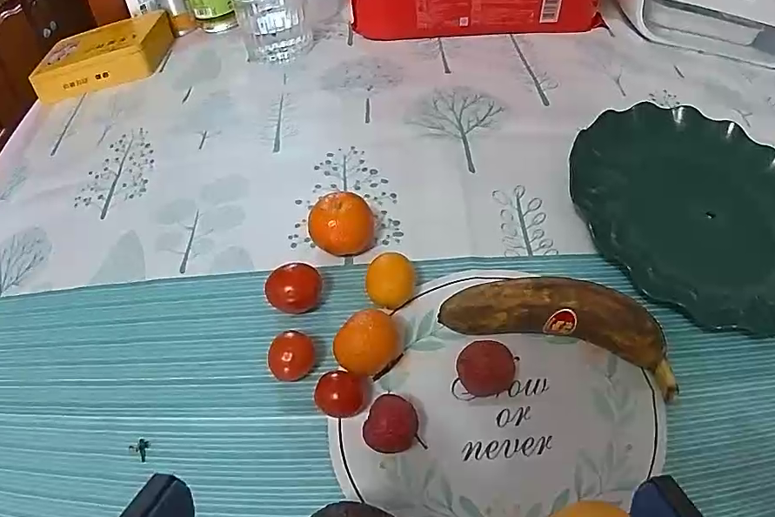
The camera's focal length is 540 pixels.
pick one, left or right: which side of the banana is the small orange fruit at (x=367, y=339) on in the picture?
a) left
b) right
a) left
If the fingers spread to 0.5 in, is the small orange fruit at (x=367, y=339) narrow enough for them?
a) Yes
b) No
b) No
